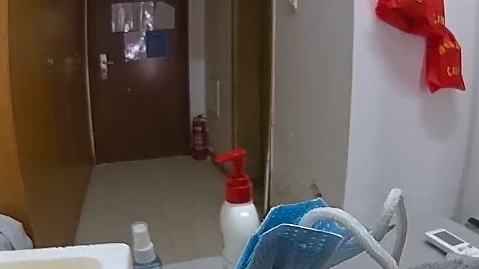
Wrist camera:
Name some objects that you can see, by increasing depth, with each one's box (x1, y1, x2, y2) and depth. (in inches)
- red plastic bag: [425, 27, 466, 93]; 53.7 in
- red fire extinguisher: [191, 115, 208, 160]; 147.6 in

